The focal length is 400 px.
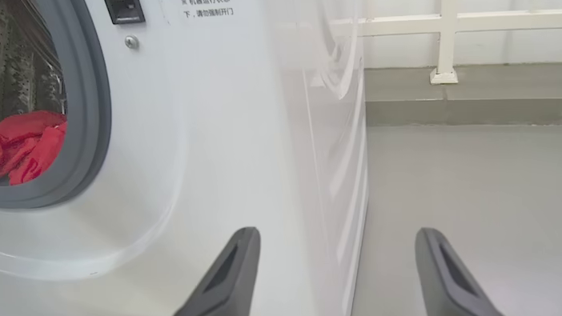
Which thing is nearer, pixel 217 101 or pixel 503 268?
pixel 217 101

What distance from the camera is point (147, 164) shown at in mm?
336

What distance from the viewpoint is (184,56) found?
0.255 m

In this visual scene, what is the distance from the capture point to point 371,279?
2.125 ft

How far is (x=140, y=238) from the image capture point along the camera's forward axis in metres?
0.379

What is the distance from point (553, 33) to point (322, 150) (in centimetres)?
115.5

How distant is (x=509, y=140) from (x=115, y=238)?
95.3 centimetres

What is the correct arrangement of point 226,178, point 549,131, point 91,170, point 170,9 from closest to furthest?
point 170,9 < point 226,178 < point 91,170 < point 549,131

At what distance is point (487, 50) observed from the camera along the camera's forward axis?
1206 mm

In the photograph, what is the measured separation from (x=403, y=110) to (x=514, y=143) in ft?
1.018

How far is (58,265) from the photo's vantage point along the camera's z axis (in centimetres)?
43.7

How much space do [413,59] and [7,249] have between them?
3.810 feet

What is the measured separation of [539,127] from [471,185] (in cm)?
34.7

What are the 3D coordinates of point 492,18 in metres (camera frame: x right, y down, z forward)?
(0.584, -0.390, 1.073)

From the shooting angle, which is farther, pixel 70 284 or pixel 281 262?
pixel 70 284

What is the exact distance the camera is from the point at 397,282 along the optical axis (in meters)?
0.634

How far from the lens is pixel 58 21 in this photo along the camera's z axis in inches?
11.21

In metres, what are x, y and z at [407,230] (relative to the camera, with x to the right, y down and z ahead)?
(0.248, 0.142, 0.740)

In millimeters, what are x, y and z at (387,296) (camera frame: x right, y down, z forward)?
(174, 229, 613)

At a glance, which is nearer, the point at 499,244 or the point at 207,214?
the point at 207,214

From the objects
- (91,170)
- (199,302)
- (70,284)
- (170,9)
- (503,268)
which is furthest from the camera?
(503,268)

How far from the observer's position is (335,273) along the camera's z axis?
0.417 metres

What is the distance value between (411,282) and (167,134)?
0.496m
